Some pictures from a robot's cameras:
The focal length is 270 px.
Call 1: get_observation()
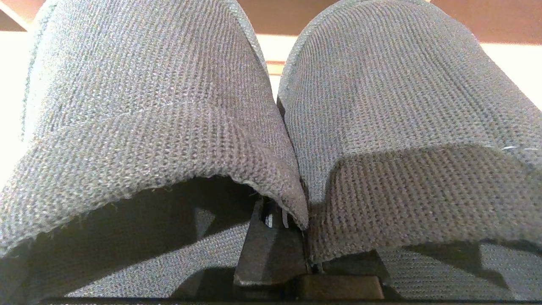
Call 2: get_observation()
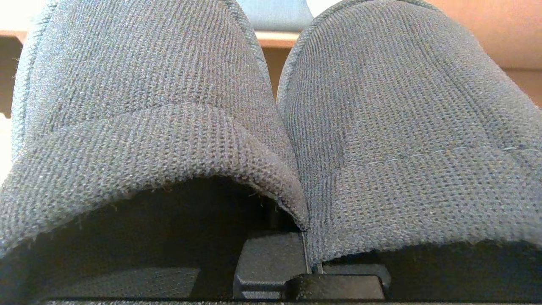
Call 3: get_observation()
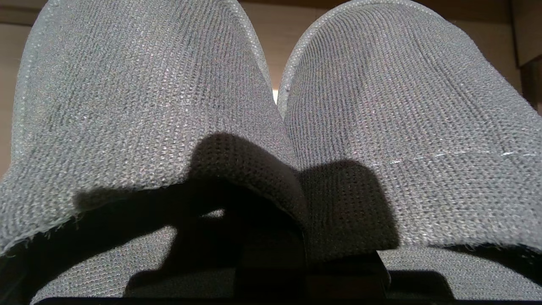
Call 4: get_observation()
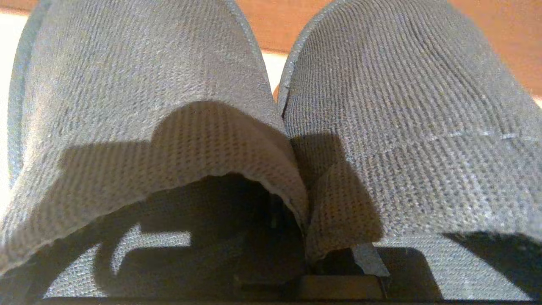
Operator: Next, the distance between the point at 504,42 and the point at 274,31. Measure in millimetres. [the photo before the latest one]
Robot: About 622 mm apart.
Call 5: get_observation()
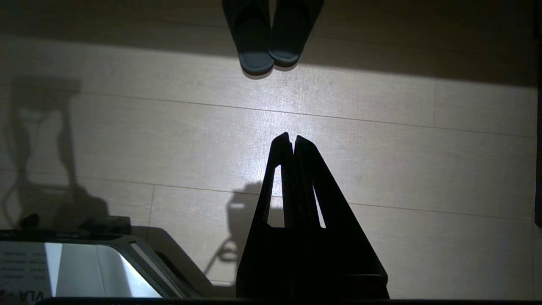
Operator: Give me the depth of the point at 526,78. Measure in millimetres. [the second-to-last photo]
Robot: Roughly 273 mm from the viewpoint.
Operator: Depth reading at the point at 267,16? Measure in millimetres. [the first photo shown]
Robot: The camera is 659 mm from the point at 267,16.
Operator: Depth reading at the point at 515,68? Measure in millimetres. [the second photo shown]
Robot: Looks like 1152 mm.
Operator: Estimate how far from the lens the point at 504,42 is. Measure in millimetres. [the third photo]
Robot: It's roughly 729 mm from the lens.
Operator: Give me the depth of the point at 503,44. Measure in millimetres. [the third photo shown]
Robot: Roughly 729 mm.
